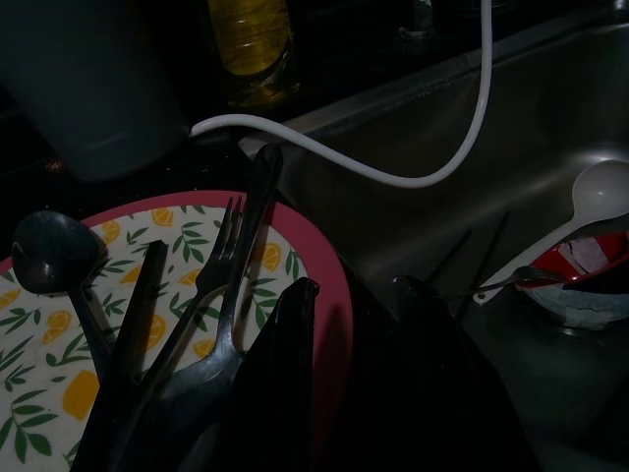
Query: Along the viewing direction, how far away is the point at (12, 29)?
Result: 24.0 centimetres
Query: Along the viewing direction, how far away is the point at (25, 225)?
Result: 21.6 centimetres
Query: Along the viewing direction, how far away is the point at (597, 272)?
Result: 34.4 centimetres
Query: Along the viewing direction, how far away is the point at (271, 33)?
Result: 37.0 centimetres
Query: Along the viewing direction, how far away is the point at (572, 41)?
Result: 46.3 centimetres
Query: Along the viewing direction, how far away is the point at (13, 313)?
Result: 19.7 centimetres
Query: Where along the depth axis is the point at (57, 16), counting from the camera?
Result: 24.4 centimetres
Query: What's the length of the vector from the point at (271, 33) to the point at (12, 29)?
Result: 20.4 centimetres
